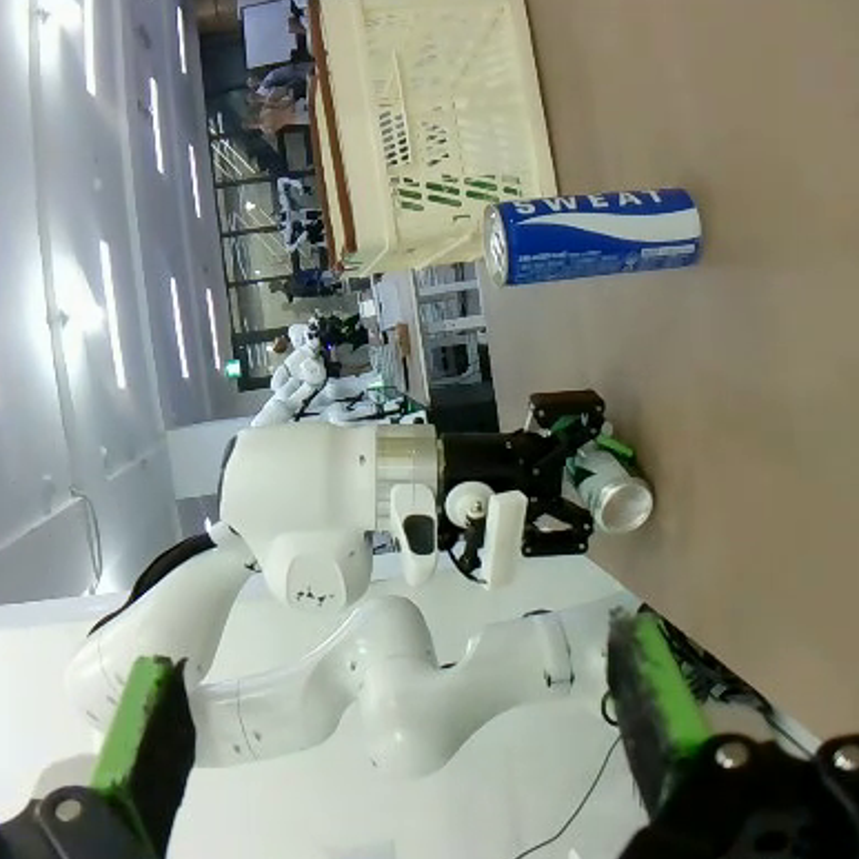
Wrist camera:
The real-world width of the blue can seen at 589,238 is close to 5.1cm.
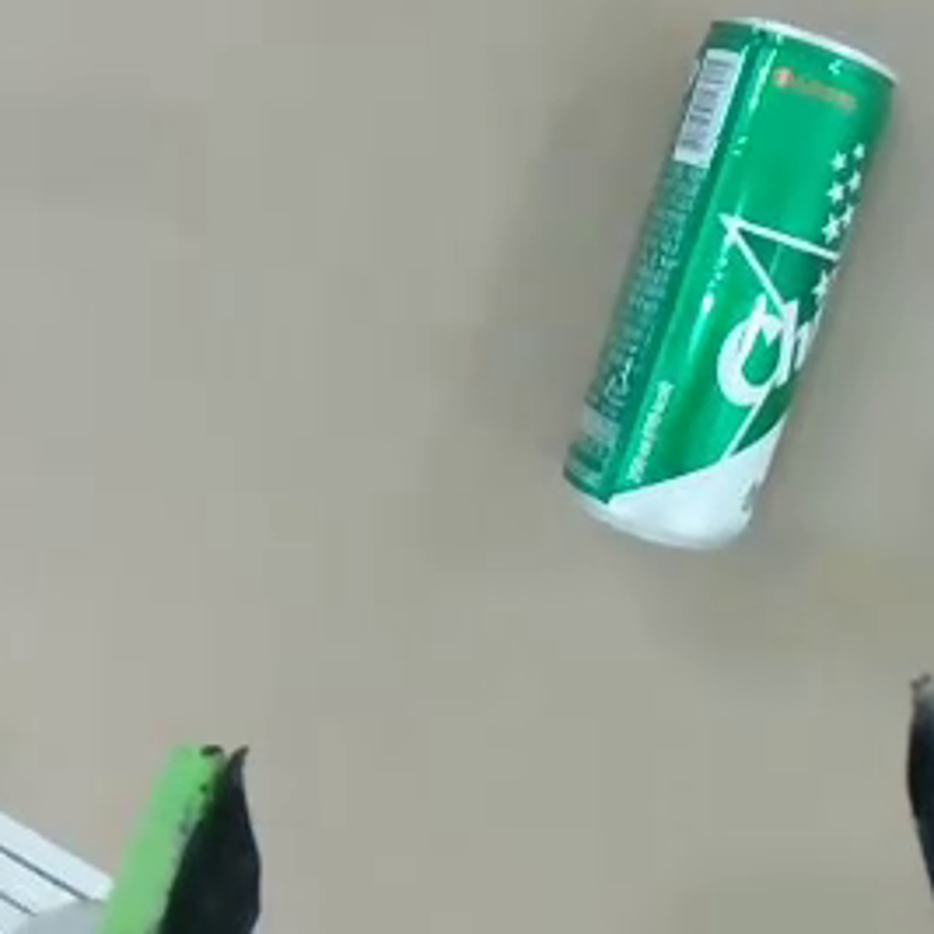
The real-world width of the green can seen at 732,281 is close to 5.0cm.
